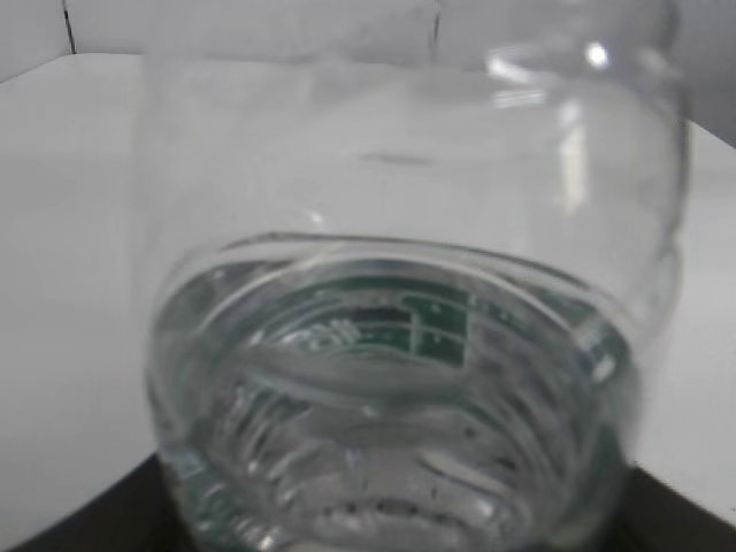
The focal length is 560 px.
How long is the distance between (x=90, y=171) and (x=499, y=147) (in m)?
0.252

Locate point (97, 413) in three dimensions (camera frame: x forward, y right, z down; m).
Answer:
(0.173, -0.082, 0.047)

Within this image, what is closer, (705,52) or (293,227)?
(293,227)

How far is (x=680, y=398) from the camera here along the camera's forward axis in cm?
18.4

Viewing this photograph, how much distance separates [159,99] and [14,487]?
33.7 centimetres

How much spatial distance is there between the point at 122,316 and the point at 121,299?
12 mm

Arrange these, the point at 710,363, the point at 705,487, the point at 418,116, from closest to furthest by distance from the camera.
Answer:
the point at 705,487, the point at 710,363, the point at 418,116

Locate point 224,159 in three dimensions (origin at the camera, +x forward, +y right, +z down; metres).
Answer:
(0.341, -0.086, -0.059)

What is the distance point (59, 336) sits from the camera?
0.203 metres

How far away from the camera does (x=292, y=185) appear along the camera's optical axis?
0.321 metres

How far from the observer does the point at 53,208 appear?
28.7 centimetres

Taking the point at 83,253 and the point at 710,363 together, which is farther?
the point at 83,253

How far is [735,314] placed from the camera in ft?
0.733

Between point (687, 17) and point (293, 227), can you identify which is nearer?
point (293, 227)

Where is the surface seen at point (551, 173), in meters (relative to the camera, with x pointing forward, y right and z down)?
(0.348, 0.112, -0.052)

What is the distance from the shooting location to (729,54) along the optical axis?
52.0 centimetres

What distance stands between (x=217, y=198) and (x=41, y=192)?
0.093 metres

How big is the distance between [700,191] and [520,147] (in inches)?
4.23

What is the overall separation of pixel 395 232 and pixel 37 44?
0.426 meters

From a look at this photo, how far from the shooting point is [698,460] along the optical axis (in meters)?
0.163

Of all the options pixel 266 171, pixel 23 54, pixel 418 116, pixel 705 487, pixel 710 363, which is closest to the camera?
pixel 705 487

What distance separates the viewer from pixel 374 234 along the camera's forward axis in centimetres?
28.5

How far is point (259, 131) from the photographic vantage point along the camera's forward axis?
377 mm
